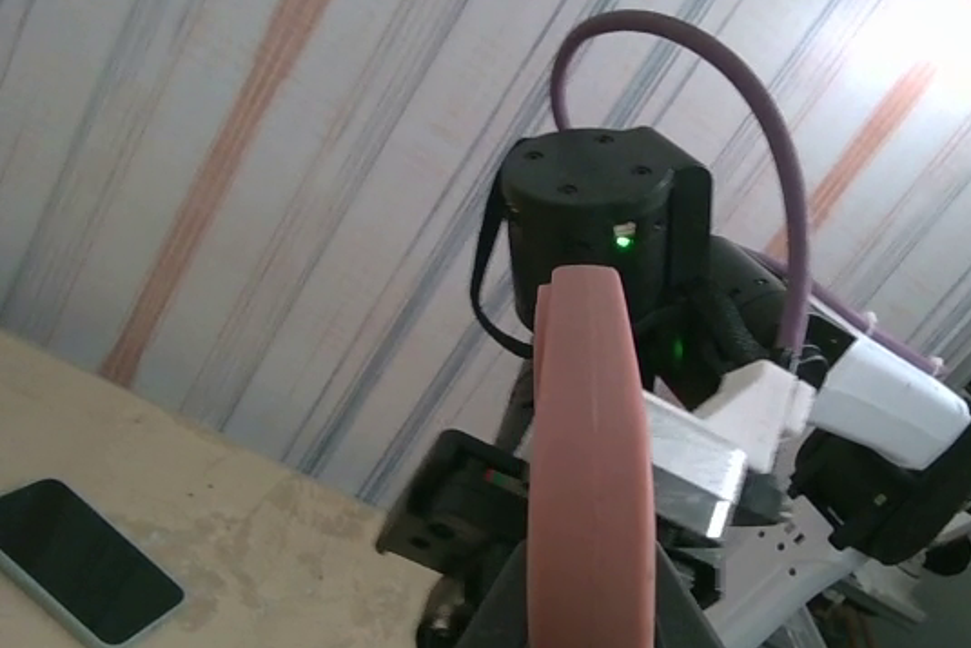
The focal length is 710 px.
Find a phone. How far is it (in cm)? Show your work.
Pixel: (62, 554)
Endpoints: (41, 605), (112, 525)
Apparent size = sqrt((112 - 41)**2 + (605 - 525)**2) = 107 px
True size ~ 7.4 cm
Depth = focal length * true size / apparent size = 710 * 7.4 / 107 = 49.1 cm
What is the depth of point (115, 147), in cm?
66.4
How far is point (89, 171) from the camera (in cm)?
66.9
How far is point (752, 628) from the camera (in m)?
0.49
